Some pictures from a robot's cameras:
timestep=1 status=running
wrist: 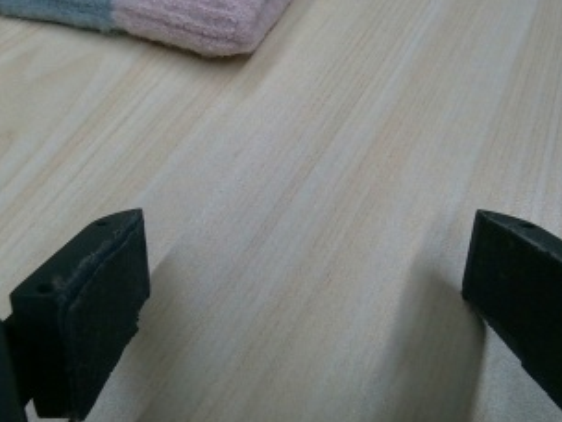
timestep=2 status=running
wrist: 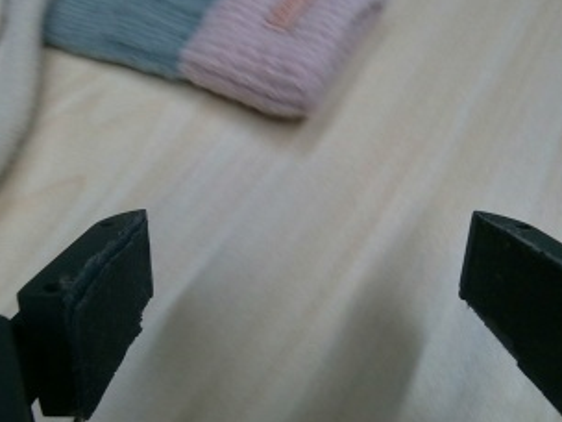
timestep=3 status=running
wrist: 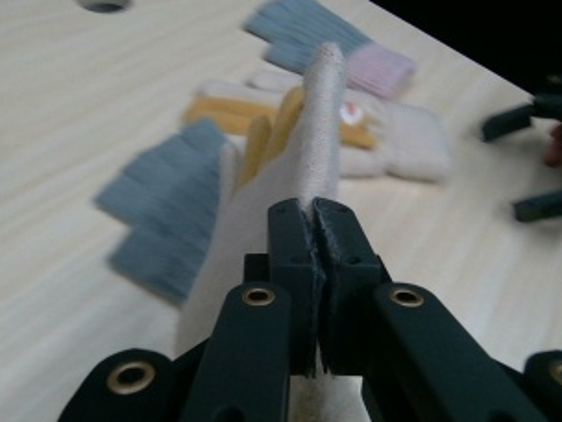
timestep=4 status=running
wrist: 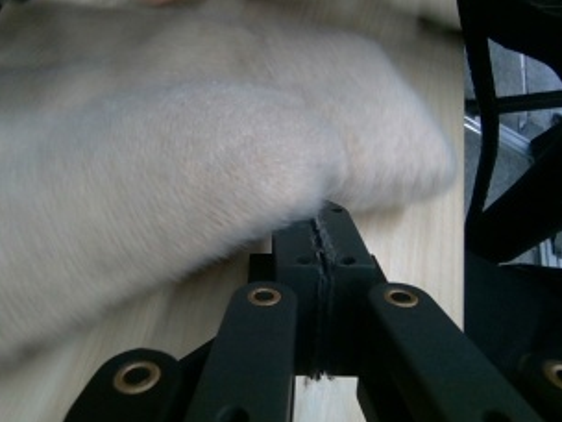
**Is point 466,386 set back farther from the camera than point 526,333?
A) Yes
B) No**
B

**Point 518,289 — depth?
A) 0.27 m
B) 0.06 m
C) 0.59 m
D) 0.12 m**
A

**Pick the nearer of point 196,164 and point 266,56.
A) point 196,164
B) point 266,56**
A

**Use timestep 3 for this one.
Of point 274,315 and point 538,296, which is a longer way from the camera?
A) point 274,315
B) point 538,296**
B

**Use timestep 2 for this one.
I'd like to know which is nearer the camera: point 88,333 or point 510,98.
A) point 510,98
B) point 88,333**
B

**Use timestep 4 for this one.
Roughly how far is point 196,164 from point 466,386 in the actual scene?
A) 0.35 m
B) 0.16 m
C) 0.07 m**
C

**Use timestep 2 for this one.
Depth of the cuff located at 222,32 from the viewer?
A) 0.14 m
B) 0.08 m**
A

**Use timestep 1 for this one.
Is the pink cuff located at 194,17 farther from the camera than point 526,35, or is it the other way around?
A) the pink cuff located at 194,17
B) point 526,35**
B

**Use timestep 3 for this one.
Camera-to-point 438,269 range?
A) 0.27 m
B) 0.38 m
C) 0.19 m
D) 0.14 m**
A

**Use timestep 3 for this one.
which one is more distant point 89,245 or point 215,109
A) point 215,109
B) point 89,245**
A

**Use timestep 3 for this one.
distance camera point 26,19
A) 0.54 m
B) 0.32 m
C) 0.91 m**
B

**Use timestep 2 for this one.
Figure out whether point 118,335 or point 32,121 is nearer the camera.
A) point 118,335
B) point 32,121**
A

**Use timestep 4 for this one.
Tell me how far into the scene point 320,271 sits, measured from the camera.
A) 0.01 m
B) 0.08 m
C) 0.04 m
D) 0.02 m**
B

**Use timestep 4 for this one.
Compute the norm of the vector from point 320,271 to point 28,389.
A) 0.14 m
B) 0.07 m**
B

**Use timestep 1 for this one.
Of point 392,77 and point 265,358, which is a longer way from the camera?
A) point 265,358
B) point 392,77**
B

